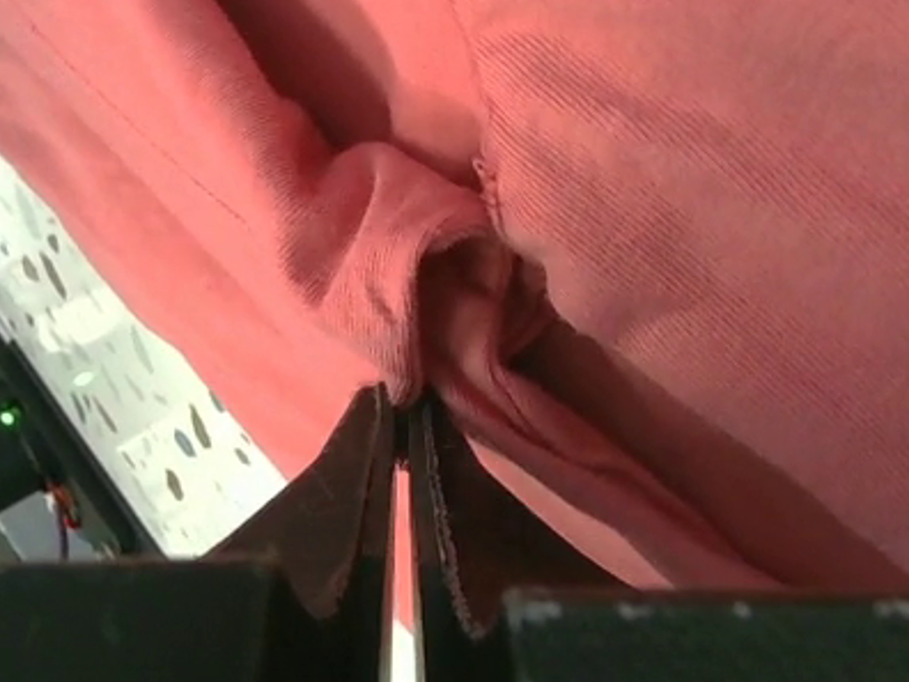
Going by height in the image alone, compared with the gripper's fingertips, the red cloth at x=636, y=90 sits higher.
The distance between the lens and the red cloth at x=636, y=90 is 4.0 inches.
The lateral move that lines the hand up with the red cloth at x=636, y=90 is 1.0 inches to the right.
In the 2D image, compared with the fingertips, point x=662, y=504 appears lower.
